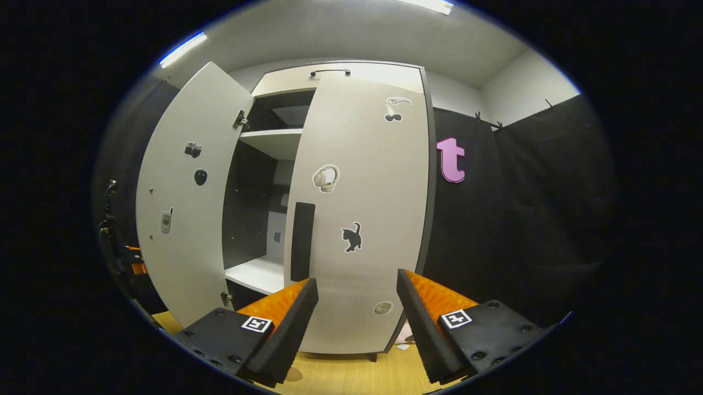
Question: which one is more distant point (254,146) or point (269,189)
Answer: Point (269,189)

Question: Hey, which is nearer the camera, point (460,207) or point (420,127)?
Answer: Point (420,127)

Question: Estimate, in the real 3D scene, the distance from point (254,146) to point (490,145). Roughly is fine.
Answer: Approx. 1.12 metres

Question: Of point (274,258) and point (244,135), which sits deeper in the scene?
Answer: Point (274,258)

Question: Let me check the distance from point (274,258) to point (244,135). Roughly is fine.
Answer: Approx. 0.47 metres

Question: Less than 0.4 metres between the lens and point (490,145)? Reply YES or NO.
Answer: NO

